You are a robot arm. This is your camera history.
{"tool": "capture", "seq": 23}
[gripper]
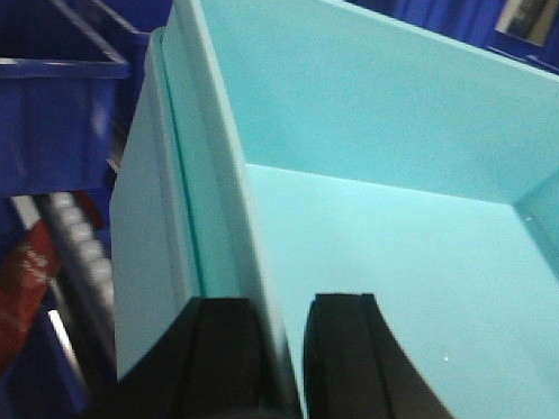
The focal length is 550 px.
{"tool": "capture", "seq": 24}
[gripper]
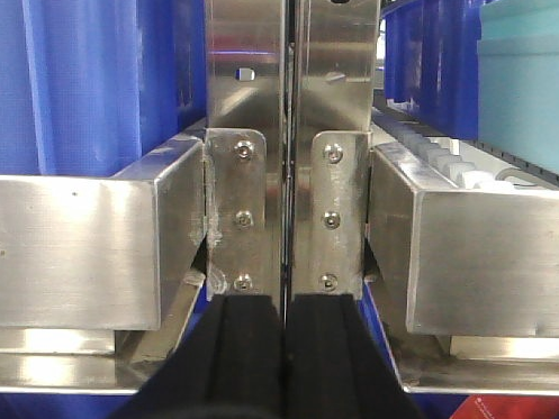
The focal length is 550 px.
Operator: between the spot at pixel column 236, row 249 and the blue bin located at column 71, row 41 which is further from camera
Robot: spot at pixel column 236, row 249
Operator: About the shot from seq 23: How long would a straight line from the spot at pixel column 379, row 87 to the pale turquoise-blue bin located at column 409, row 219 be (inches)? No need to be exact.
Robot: 3
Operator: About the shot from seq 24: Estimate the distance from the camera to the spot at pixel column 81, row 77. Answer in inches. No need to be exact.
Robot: 10
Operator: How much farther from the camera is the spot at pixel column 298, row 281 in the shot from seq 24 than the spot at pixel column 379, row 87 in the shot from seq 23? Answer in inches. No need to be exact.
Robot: 5
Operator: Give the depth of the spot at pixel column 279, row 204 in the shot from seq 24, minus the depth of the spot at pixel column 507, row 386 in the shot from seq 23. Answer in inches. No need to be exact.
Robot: 4
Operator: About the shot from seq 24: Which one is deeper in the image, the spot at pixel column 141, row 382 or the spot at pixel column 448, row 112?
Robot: spot at pixel column 448, row 112
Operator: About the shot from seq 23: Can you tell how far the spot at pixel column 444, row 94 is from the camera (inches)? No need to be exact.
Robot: 11
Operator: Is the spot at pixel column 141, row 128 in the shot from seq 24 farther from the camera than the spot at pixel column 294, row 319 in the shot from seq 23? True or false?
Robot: true
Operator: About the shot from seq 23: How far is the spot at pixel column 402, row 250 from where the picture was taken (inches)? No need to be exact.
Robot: 12
